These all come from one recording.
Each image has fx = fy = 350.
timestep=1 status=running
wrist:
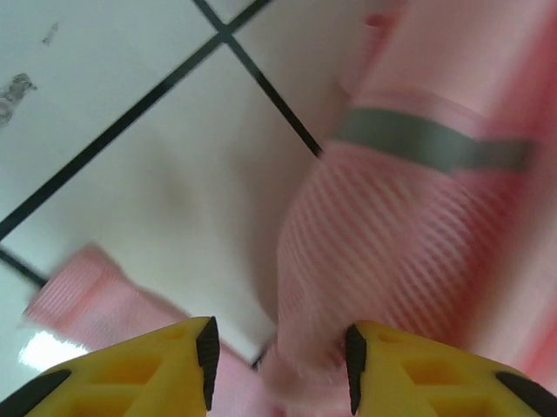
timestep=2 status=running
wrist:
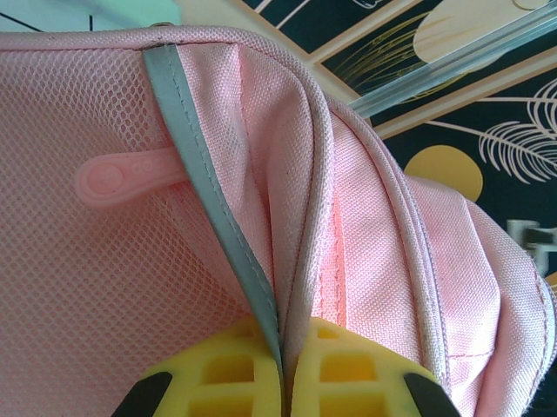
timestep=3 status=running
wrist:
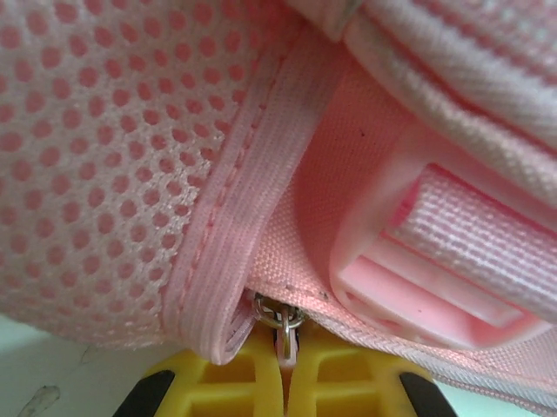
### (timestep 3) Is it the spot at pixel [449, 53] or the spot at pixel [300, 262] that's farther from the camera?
spot at pixel [300, 262]

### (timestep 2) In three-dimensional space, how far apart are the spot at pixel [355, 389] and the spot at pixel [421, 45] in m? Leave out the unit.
0.836

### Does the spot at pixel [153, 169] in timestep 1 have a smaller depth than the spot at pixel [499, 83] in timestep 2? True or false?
true

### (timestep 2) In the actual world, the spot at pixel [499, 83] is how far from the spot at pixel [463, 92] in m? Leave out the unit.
0.072

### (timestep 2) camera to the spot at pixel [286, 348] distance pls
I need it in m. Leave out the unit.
0.074

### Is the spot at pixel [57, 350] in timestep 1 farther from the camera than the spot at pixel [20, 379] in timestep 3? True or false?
true

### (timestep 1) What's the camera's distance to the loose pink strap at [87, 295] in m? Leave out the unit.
0.113

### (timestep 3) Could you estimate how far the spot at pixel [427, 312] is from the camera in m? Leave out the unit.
0.074

